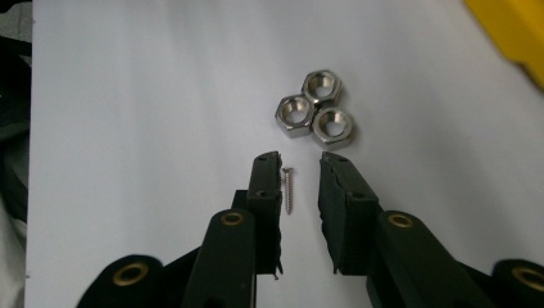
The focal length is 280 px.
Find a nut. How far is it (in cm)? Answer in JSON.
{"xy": [332, 137], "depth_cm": 14.2}
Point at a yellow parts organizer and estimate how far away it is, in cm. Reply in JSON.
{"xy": [511, 18], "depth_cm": 14.4}
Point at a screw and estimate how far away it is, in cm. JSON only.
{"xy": [288, 170], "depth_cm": 15.3}
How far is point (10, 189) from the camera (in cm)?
25.9
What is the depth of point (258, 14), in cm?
19.7
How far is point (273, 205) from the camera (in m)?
0.070
